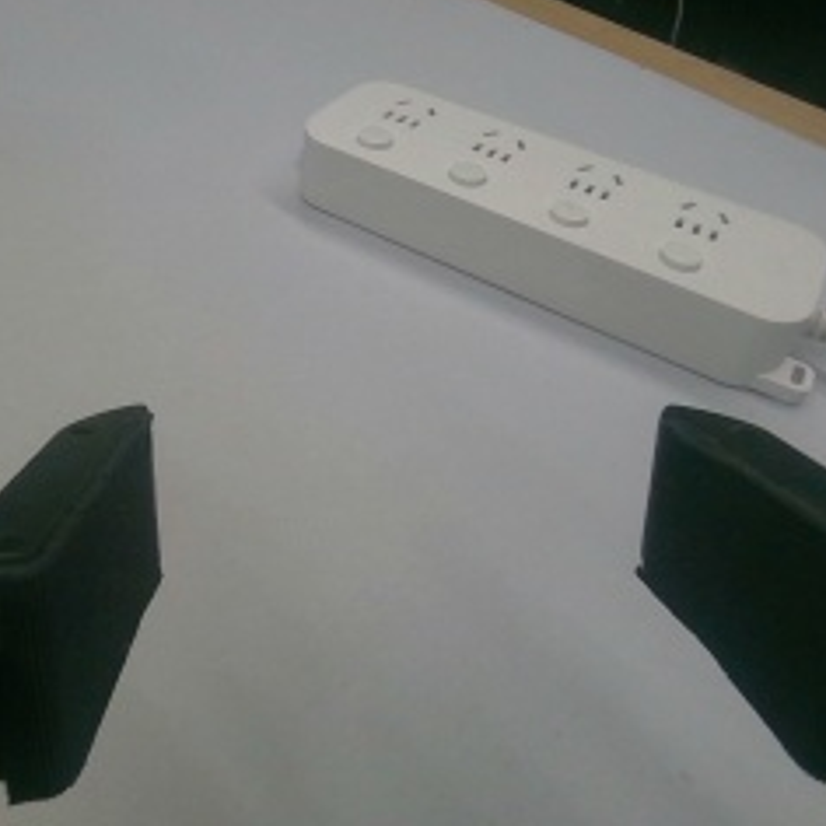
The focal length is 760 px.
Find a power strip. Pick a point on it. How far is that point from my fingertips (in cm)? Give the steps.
Where the fingertips would meet: pixel (377, 450), depth ≈ 11.2 cm
Power strip: pixel (677, 271), depth ≈ 26.0 cm
Ahead = object depth − fingertip depth = 26.0 − 11.2 = 14.8 cm
Right of the fingertips ≈ 11.4 cm
Down from the fingertips ≈ -5.3 cm
Total distance = √(ahead² + right² + down²) = √(14.8² + 11.4² + (-5.3)²) = 19.4 cm
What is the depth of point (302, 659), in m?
0.189
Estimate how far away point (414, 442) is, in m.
0.240
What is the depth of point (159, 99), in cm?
38.0
